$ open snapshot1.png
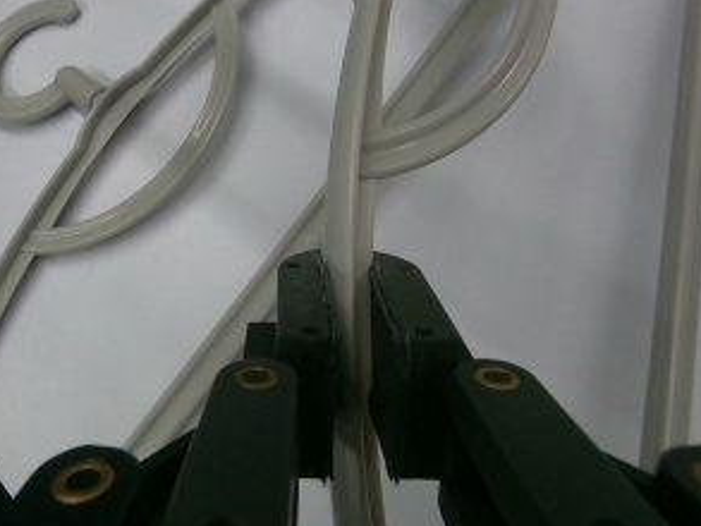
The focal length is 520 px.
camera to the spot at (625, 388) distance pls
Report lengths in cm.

It's about 14.3 cm away.

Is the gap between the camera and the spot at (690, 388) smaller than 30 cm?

yep

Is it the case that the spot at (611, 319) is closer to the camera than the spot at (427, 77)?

yep

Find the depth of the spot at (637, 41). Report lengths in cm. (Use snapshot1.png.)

The camera is 17.0 cm from the spot at (637, 41).

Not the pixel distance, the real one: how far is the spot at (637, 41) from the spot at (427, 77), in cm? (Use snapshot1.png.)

Straight line: 6.4 cm.

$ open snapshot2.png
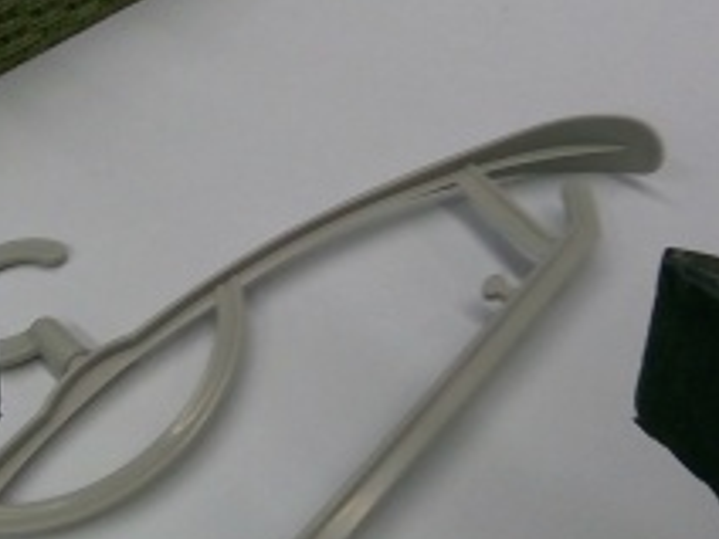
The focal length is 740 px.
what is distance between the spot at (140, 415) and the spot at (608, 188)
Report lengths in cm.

Estimated: 19.7 cm.

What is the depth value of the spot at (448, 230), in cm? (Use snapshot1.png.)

The spot at (448, 230) sits about 16.3 cm away.

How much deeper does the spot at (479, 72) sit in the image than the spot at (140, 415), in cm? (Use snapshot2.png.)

11.3 cm more distance.

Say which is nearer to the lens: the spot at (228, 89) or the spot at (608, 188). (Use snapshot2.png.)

That's the spot at (608, 188).

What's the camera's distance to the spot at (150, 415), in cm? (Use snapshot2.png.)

Roughly 24.0 cm from the viewpoint.

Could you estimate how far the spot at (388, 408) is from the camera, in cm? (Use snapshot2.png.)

It's roughly 24.2 cm from the lens.

